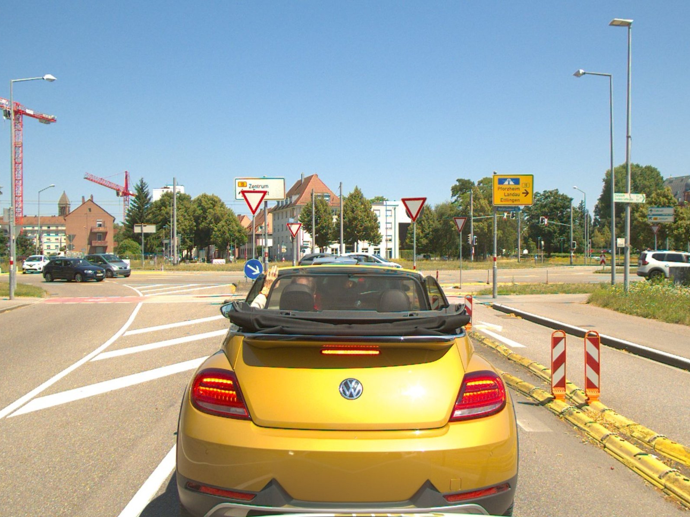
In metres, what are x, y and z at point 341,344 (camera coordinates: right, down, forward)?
(-0.02, 0.39, 3.30)

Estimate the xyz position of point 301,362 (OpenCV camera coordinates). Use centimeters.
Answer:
(-21, 48, 339)

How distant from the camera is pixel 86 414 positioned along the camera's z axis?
6.89m

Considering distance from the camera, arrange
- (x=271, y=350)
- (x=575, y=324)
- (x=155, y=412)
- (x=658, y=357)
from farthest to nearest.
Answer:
1. (x=575, y=324)
2. (x=658, y=357)
3. (x=155, y=412)
4. (x=271, y=350)

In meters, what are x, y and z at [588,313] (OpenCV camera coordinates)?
(6.03, 1.31, 17.22)

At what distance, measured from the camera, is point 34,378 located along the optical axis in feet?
30.1

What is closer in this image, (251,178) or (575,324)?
(575,324)

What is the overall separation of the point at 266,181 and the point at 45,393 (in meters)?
17.8

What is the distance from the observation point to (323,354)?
11.2ft

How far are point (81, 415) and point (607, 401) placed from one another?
549 centimetres

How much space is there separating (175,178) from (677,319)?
61.4 meters

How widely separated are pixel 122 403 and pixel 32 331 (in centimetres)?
936

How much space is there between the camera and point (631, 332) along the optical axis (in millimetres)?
13234

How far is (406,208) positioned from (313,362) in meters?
18.4

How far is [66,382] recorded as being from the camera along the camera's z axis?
8.81 metres

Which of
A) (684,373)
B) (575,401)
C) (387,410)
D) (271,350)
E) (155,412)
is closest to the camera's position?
(387,410)

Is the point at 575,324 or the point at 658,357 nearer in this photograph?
the point at 658,357

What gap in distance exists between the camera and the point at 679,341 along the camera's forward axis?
1178 centimetres

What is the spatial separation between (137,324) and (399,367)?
548 inches

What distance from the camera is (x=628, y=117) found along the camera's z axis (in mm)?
20732

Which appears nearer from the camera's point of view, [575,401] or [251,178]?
[575,401]

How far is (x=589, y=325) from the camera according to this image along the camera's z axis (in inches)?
583

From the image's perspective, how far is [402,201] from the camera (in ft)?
71.1
